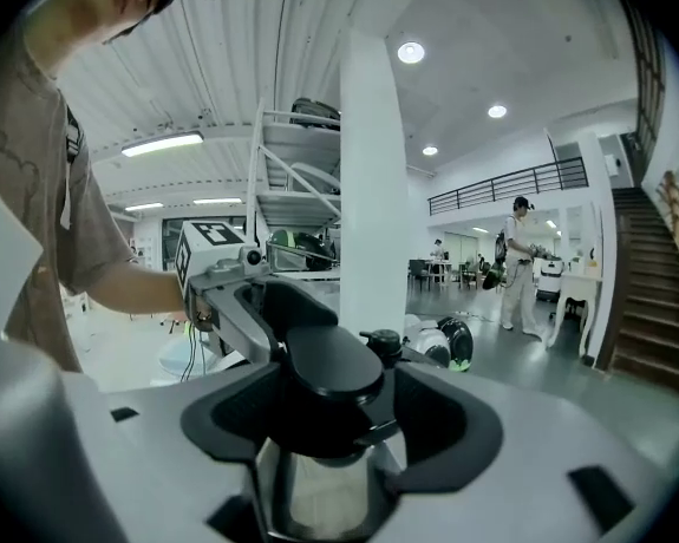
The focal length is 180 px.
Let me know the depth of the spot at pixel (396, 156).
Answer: 0.718m
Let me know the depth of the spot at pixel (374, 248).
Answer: 0.726m
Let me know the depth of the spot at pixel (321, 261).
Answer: 1.037m
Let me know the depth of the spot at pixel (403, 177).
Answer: 0.731m
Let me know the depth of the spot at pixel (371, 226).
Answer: 0.715m
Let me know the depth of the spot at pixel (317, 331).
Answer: 0.145m
